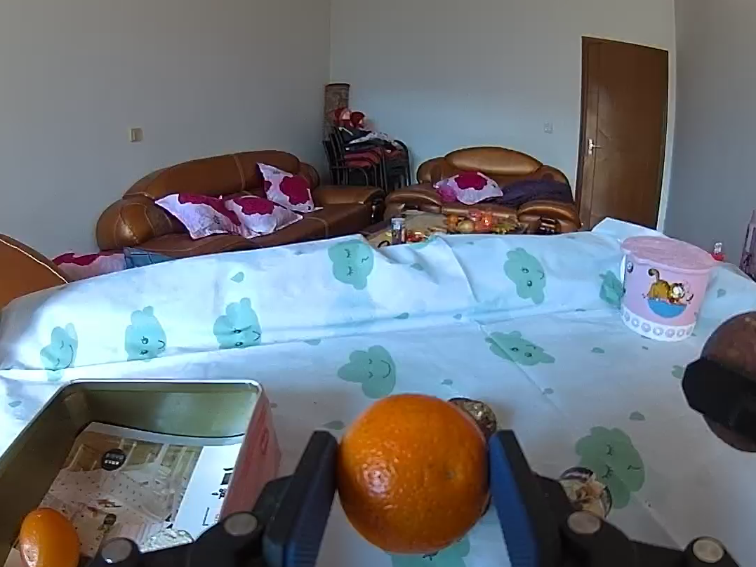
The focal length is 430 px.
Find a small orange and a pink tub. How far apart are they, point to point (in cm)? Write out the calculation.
Small orange: at (410, 456), depth ≈ 10.6 cm
Pink tub: at (664, 276), depth ≈ 34.7 cm
Offset across the image ≈ 24.9 cm
Depth offset = 34.7 − 10.6 = 24.1 cm
Distance = √(offset across the image² + depth offset²) = √(24.9² + 24.1²) = 34.7 cm
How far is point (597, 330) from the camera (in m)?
0.393
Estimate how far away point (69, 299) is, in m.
0.324
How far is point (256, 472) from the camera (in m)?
0.188
